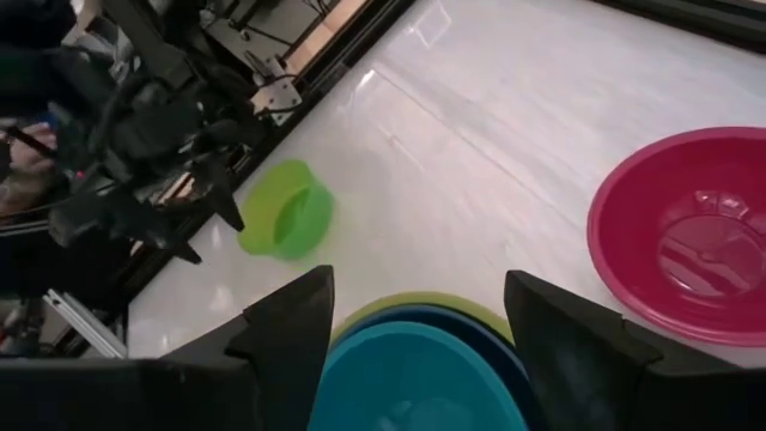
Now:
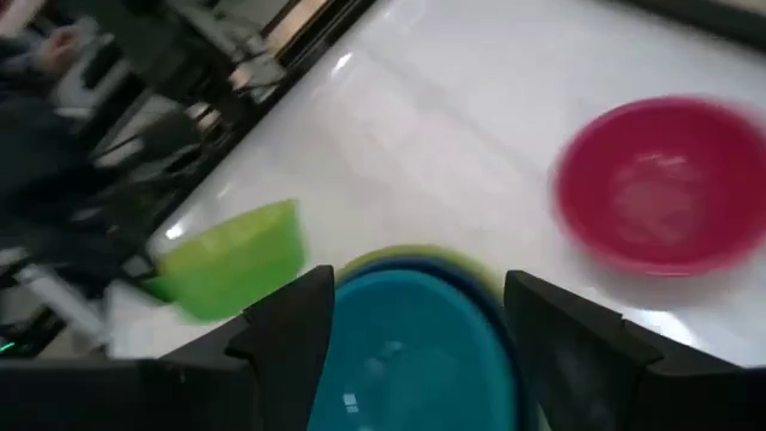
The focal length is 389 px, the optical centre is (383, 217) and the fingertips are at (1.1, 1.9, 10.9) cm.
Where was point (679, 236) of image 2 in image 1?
[729, 293]
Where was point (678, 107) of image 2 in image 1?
[740, 140]
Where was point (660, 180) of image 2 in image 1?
[714, 223]
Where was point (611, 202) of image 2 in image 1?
[655, 245]
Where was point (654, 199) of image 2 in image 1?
[703, 246]
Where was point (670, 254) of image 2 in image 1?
[716, 314]
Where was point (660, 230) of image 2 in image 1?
[706, 283]
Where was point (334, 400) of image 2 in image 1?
out of view
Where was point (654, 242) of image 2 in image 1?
[698, 296]
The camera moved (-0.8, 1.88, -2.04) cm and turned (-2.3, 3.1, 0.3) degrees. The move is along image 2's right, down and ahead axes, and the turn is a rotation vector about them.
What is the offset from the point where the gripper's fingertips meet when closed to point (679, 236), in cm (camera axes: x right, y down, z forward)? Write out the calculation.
In image 1: (729, 293)
Lens distortion: small
With the camera's turn undone = (729, 293) rotated by (2.3, -3.1, -0.3) degrees = (691, 272)
Disparity in y = 272 - 236 = 36 px
Pixels from centre = 272 - 217 = 55 px
Depth = (focal length × move down - pixels from centre × move ahead) / disparity = (389 × 1.88 - 55 × (-2.04)) / 36 = (731.32 - (-112.2)) / 36 = 843.52 / 36 = 23.4 cm
Right of the camera ≈ 18.0 cm
Down from the camera ≈ 1.2 cm
Offset = (right, down, depth) - fingertips = (18.0, 1.2, 23.4) - (1.1, 1.9, 10.9) = (16.9, -0.7, 12.5) cm
If I closed now, would that point be between the fingertips? no
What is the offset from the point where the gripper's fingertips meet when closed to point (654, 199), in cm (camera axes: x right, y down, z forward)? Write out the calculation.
In image 1: (703, 246)
Lens distortion: small
With the camera's turn undone = (703, 246) rotated by (2.3, -3.1, -0.3) degrees = (669, 228)
Disparity in y = 228 - 199 = 29 px
Pixels from centre = 228 - 217 = 11 px
Depth = (focal length × move down - pixels from centre × move ahead) / disparity = (389 × 1.88 - 11 × (-2.04)) / 29 = (731.32 - (-22.44)) / 29 = 753.76 / 29 = 26.0 cm
Right of the camera ≈ 18.3 cm
Down from the camera ≈ -1.2 cm
Offset = (right, down, depth) - fingertips = (18.3, -1.2, 26.0) - (1.1, 1.9, 10.9) = (17.2, -3.1, 15.1) cm
If I closed now, would that point be between the fingertips? no
